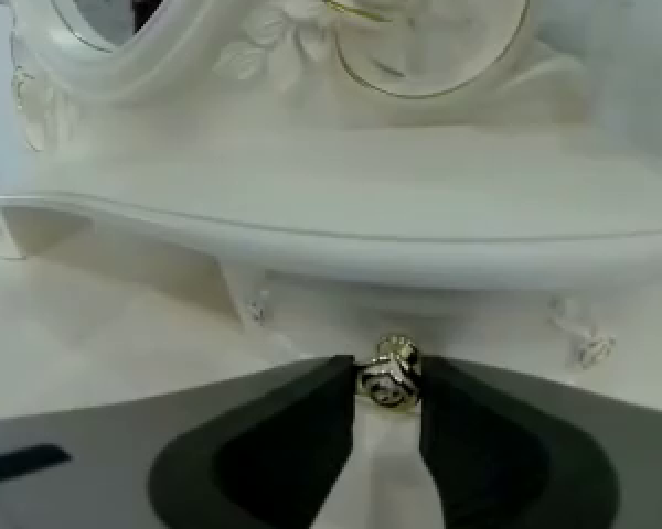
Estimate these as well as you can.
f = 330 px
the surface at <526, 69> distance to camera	133 millimeters
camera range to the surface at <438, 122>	171 millimeters
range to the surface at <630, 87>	116 millimeters
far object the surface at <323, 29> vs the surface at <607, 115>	the surface at <323, 29>
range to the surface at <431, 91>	162 millimeters
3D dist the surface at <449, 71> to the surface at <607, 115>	94 millimeters
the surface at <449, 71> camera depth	151 millimeters
